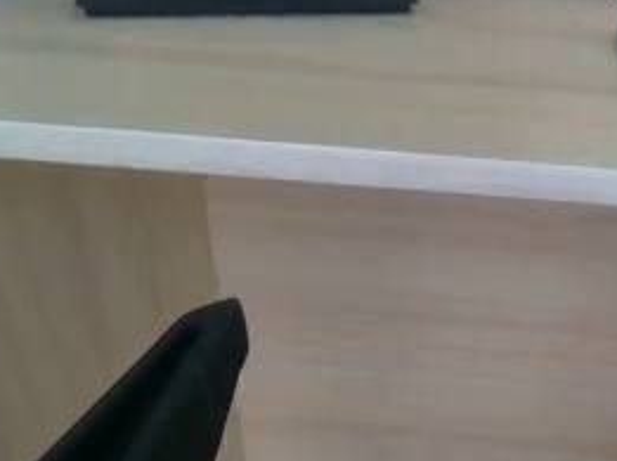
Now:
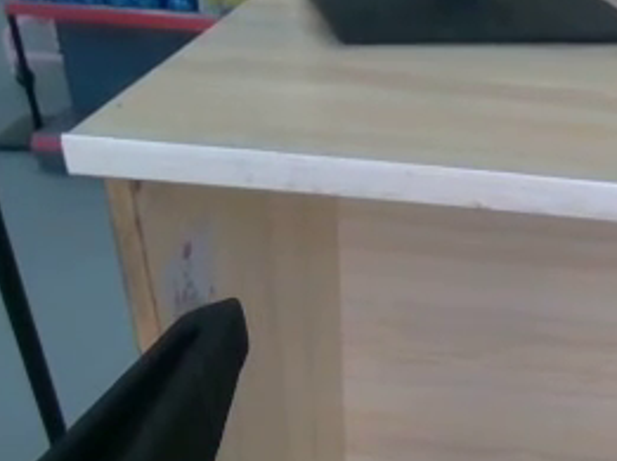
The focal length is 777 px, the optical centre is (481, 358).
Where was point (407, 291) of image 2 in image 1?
[278, 270]
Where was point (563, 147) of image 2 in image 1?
[221, 109]
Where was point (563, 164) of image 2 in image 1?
[203, 123]
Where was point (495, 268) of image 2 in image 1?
[361, 246]
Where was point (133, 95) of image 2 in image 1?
out of view
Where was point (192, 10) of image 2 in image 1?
out of view
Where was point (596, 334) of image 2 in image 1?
[469, 312]
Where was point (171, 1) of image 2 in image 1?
out of view
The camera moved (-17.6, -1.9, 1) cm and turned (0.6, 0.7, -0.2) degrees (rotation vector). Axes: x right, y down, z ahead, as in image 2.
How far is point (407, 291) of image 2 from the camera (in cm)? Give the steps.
Match in image 1: (278, 270)
Lens distortion: small
Corrected for the turn = (278, 270) rotated by (-0.6, -0.7, 0.2) degrees = (268, 277)
Parallax in x = 268 − 407 = -139 px
Pixels from centre = 268 − 481 = -213 px
Depth = (focal length × move right − pixels from centre × move ahead) / parallax = (777 × (-17.6) − (-213) × 1) / (-139) = (-13675.2 − (-213)) / (-139) = -13462.2 / (-139) = 96.9 cm
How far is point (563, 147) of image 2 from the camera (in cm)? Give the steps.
Match in image 1: (221, 109)
Lens distortion: small
Corrected for the turn = (221, 109) rotated by (-0.6, -0.7, 0.2) degrees = (212, 116)
Parallax in x = 212 − 563 = -351 px
Pixels from centre = 212 − 481 = -269 px
Depth = (focal length × move right − pixels from centre × move ahead) / parallax = (777 × (-17.6) − (-269) × 1) / (-351) = (-13675.2 − (-269)) / (-351) = -13406.2 / (-351) = 38.2 cm
